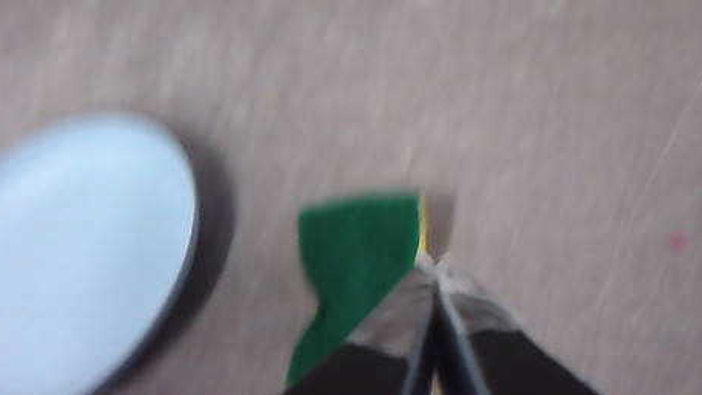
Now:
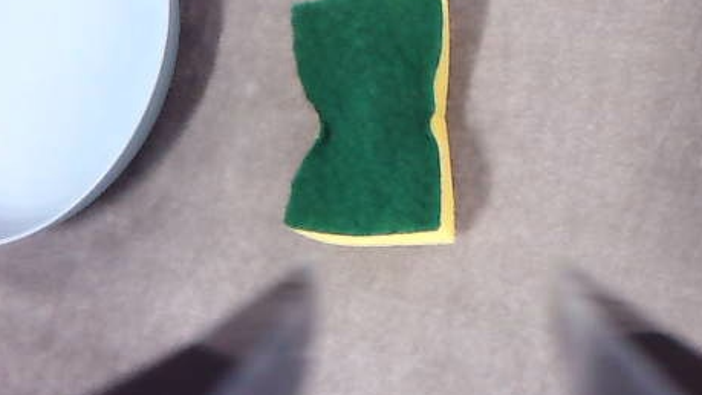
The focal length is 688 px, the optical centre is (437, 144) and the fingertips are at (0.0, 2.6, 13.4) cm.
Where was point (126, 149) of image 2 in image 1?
[138, 339]
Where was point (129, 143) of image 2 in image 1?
[141, 335]
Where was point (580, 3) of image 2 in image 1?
[526, 205]
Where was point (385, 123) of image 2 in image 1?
[374, 297]
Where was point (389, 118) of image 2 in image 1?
[377, 293]
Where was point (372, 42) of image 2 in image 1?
[362, 240]
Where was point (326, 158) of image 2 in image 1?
[323, 328]
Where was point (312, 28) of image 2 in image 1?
[313, 232]
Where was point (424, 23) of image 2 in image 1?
[405, 220]
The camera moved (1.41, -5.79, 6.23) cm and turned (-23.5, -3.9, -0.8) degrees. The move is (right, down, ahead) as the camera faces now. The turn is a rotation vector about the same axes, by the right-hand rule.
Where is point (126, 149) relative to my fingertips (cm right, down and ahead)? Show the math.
Match in image 1: (138, 339)
Lens distortion: small
With the camera's turn undone = (138, 339) rotated by (23.5, 3.9, 0.8) degrees = (199, 46)
Shift in y = 46 - 149 = -103 px
Pixels from centre = 46 - 144 = -98 px
Depth = (focal length * move down - pixels from centre * move ahead) / shift = (688 * (-5.79) - (-98) * 6.23) / (-103) = (-3983.52 - (-610.54)) / (-103) = -3372.98 / (-103) = 32.7 cm
Right of the camera = (x - centre x) * depth / focal length = (126 - 437) * 32.7 / 688 = -14.8 cm
Down from the camera = (y - centre y) * depth / focal length = (149 - 144) * 32.7 / 688 = 0.2 cm
Offset = (right, down, depth) - fingertips = (-14.8, 0.2, 32.7) - (0.0, 2.6, 13.4) = (-14.8, -2.4, 19.3) cm
Between the fingers? no
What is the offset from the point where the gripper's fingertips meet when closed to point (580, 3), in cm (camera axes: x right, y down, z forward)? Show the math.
Match in image 1: (526, 205)
Lens distortion: small
With the camera's turn undone = (526, 205) rotated by (23.5, 3.9, 0.8) degrees = (582, -85)
Shift in y = -85 - 3 = -88 px
Pixels from centre = -85 - 144 = -229 px
Depth = (focal length * move down - pixels from centre * move ahead) / shift = (688 * (-5.79) - (-229) * 6.23) / (-88) = (-3983.52 - (-1426.67)) / (-88) = -2556.85 / (-88) = 29.1 cm
Right of the camera = (x - centre x) * depth / focal length = (580 - 437) * 29.1 / 688 = 6.0 cm
Down from the camera = (y - centre y) * depth / focal length = (3 - 144) * 29.1 / 688 = -6.0 cm
Offset = (right, down, depth) - fingertips = (6.0, -6.0, 29.1) - (0.0, 2.6, 13.4) = (6.0, -8.6, 15.7) cm
Between the fingers? no
